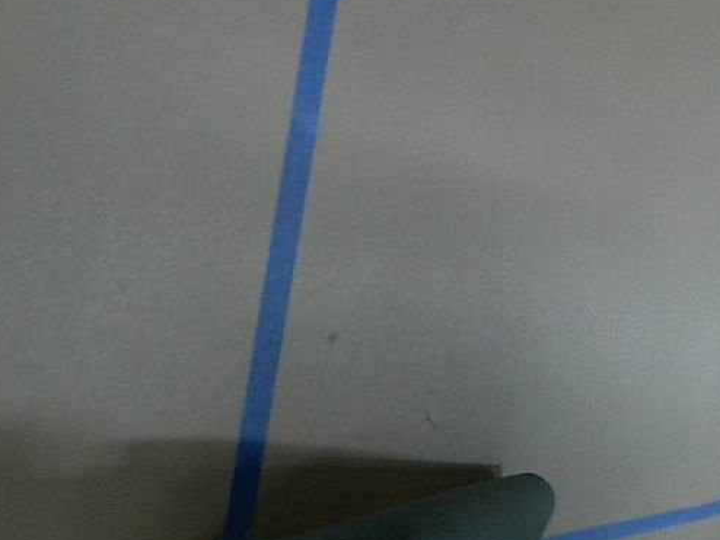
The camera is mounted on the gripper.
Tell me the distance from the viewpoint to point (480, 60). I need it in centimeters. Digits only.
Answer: 26.9
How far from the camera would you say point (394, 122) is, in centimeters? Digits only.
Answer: 24.5
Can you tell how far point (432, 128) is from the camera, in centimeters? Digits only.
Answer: 25.7
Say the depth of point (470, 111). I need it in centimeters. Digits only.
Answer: 26.9
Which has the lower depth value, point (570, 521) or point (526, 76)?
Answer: point (526, 76)
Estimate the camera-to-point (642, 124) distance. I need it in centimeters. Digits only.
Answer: 35.0
